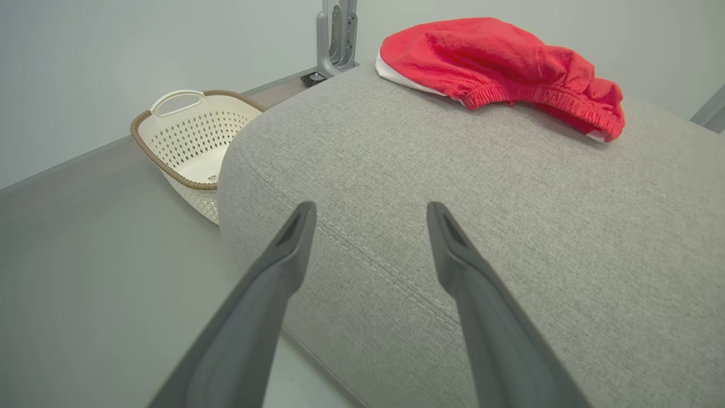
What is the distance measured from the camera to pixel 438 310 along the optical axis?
0.566 feet

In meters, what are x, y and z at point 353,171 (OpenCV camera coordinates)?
(-0.006, -0.020, 0.225)

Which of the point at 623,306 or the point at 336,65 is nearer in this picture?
the point at 623,306

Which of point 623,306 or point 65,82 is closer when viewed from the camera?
point 623,306

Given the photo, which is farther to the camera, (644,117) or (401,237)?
(644,117)

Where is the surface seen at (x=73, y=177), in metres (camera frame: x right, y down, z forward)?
(-0.594, -0.038, 0.543)

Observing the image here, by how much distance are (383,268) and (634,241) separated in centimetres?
18.3

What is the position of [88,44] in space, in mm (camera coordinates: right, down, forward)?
(-494, -275, 469)

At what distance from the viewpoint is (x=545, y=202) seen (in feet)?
0.688

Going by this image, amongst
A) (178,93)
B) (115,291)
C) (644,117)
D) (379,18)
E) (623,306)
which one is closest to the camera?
(623,306)

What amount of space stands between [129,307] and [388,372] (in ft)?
1.329

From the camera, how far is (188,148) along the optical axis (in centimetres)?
64.0

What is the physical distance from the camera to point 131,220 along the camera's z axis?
489 mm

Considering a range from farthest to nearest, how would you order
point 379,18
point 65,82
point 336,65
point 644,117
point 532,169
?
point 336,65 → point 379,18 → point 65,82 → point 644,117 → point 532,169

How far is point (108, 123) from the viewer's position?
1.845ft

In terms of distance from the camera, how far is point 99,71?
1.647 ft

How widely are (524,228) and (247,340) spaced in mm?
196

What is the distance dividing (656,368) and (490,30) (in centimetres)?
30.9

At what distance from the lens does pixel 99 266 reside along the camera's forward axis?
425mm

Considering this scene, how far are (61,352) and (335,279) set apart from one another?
0.426 metres

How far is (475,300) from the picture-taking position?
68 mm

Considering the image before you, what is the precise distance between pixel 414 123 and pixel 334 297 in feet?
0.562

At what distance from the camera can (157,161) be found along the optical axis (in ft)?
1.503
